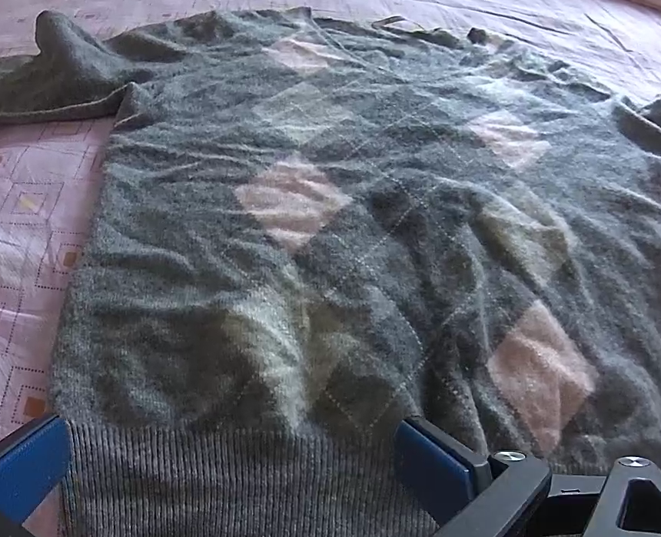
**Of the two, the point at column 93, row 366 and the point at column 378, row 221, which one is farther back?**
The point at column 378, row 221

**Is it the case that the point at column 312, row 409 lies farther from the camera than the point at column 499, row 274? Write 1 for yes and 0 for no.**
0

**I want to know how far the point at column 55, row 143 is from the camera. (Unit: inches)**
About 13.5 inches

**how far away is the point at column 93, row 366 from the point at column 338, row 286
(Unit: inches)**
About 4.8 inches

